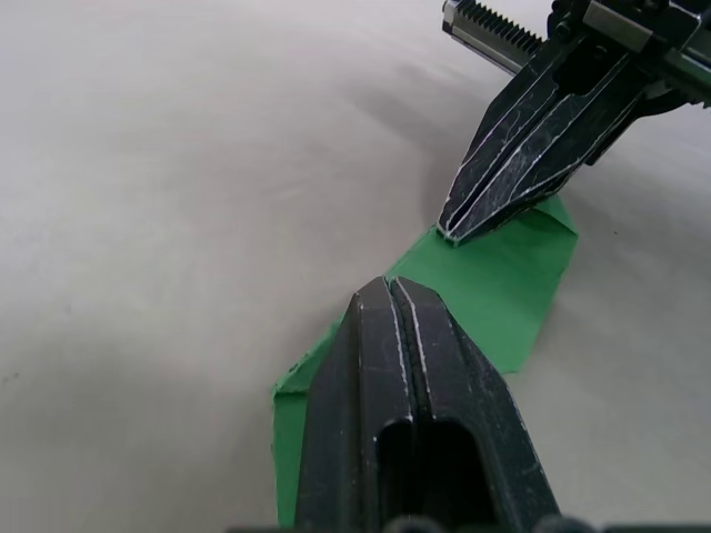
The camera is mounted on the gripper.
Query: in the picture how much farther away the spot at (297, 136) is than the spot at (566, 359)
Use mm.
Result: 38
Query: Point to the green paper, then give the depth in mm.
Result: (489, 292), 116 mm
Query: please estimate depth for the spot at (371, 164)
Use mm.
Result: 142
